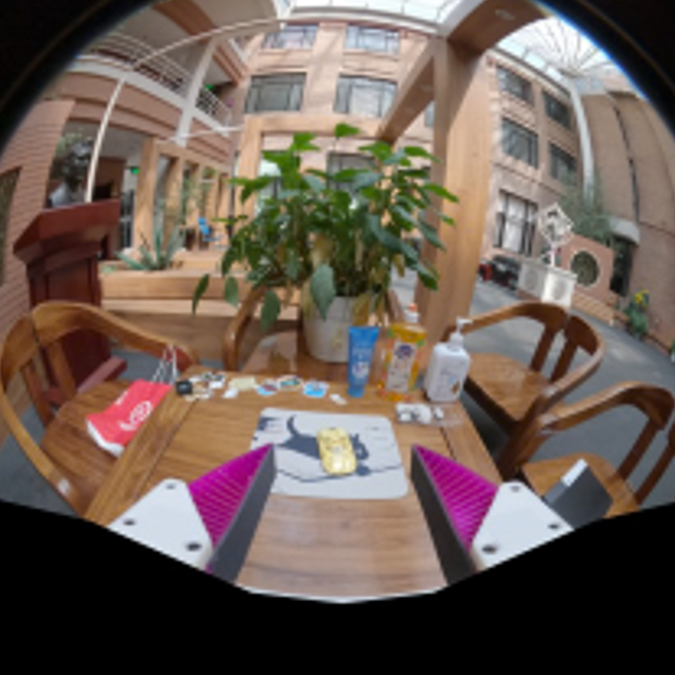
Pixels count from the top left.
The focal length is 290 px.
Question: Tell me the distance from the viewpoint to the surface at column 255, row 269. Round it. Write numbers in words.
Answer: One hundred eight centimetres

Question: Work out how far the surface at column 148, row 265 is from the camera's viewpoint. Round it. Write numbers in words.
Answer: Two hundred forty centimetres

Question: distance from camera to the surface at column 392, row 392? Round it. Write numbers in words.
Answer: Sixty-two centimetres

